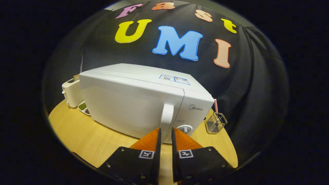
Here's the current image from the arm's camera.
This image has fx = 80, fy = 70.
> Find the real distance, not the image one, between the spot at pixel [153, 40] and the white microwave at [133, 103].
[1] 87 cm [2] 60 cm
[2] 60 cm
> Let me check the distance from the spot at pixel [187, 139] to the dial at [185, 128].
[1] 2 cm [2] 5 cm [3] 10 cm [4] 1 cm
[3] 10 cm
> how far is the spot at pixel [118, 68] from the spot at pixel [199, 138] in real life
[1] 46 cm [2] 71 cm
[1] 46 cm
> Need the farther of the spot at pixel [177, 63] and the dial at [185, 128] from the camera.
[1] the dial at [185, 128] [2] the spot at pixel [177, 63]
[2] the spot at pixel [177, 63]
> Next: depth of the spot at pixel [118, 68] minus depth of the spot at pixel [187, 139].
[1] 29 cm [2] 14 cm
[2] 14 cm
